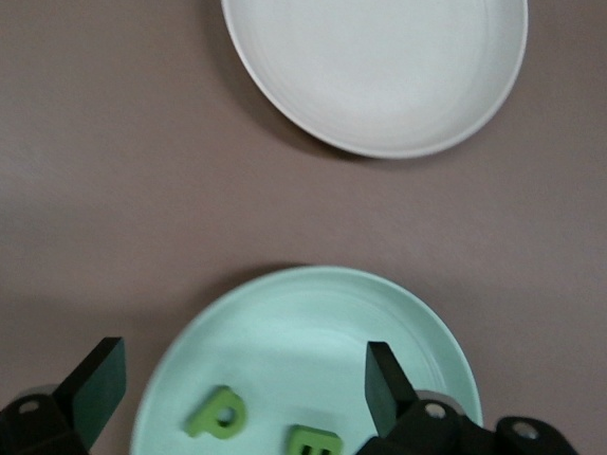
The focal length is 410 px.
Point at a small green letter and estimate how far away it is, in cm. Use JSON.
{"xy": [220, 417], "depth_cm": 23.0}
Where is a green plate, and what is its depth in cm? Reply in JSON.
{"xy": [283, 339], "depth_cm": 24.1}
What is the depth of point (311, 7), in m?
0.26
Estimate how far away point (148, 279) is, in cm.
23.5
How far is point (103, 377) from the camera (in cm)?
13.1
